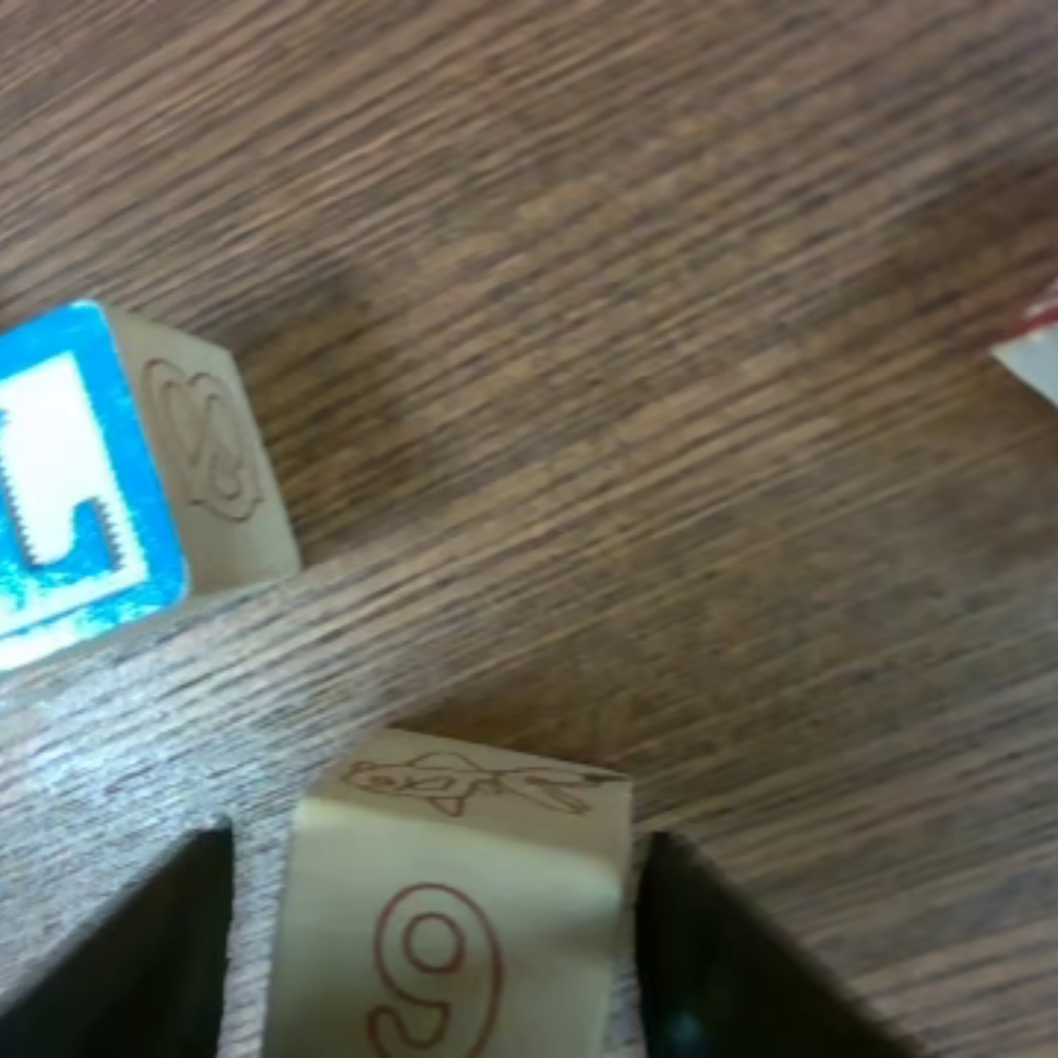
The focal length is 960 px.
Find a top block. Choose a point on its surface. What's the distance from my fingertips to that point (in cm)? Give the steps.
Where the fingertips would meet: pixel (432, 876), depth ≈ 9.5 cm
Top block: pixel (74, 504), depth ≈ 9.0 cm
Ahead = object depth - fingertip depth = 9.0 - 9.5 = -0.5 cm
Right of the fingertips ≈ -3.4 cm
Down from the fingertips ≈ -3.7 cm
Straight-line distance = √(ahead² + right² + down²) = √((-0.5)² + (-3.4)² + (-3.7)²) = 5.0 cm
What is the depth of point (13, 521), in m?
0.09
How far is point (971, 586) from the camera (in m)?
0.10
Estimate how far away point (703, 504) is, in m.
0.11
